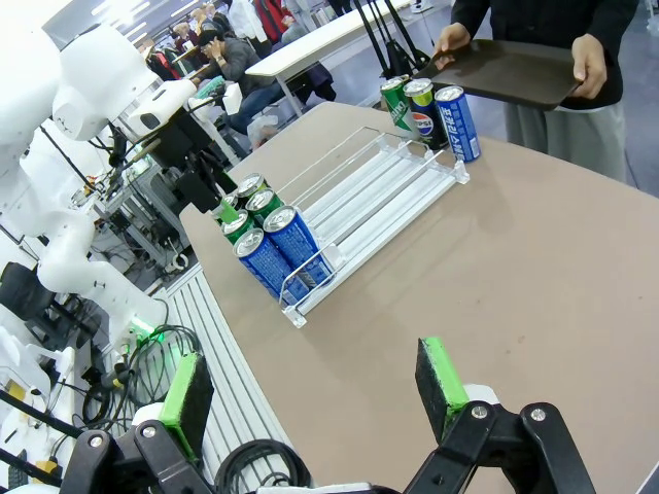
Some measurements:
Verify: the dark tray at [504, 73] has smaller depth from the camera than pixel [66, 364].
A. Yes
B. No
A
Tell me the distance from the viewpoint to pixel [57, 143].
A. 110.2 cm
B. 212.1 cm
B
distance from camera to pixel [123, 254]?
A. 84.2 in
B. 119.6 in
B
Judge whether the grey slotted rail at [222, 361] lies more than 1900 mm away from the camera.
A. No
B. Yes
A
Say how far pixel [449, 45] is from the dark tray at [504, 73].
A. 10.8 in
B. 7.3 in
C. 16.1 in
B
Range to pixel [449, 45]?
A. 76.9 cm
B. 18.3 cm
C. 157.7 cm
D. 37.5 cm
A
